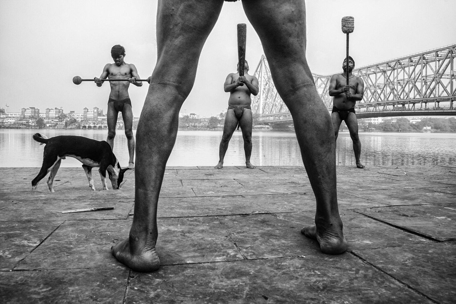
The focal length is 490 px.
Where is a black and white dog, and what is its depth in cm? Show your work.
Pixel: (81, 154)
Endpoints: (43, 153), (127, 168)
Apparent size = sqrt((127 - 43)^2 + (168 - 153)^2) = 85 px
Real size: about 78.3 cm
Depth = focal length * real size / apparent size = 490 * 78.3 / 85 = 451.4 cm
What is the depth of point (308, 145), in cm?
272.8
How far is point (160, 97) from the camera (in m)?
2.64
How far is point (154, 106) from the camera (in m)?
2.64
